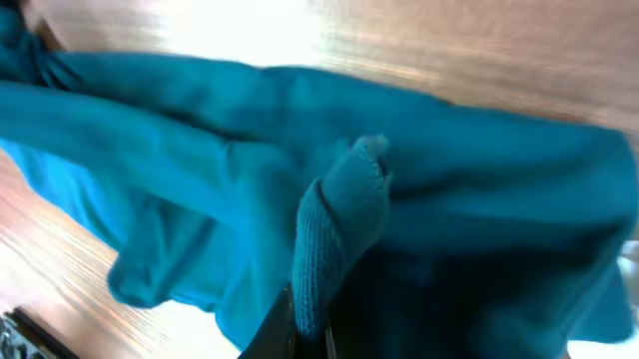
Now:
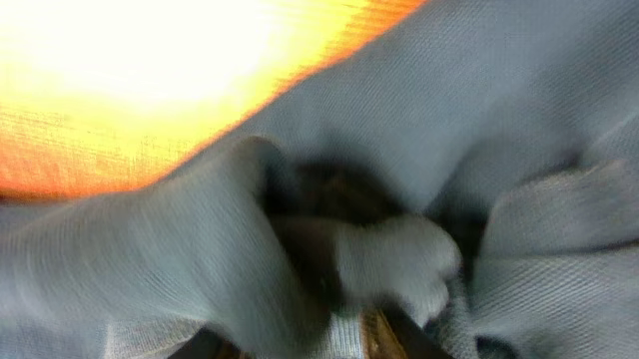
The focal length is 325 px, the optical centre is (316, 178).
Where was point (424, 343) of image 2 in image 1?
on the gripper
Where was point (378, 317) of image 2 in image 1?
on the gripper
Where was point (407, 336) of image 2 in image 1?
on the gripper
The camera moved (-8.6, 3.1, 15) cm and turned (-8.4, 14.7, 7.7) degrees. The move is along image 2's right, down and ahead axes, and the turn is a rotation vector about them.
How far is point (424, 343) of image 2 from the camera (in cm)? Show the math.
Match in image 1: it moves with the camera, so can't triangulate
Depth: about 6.0 cm
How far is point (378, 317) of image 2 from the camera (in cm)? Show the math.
Match in image 1: it moves with the camera, so can't triangulate
Depth: about 7.2 cm
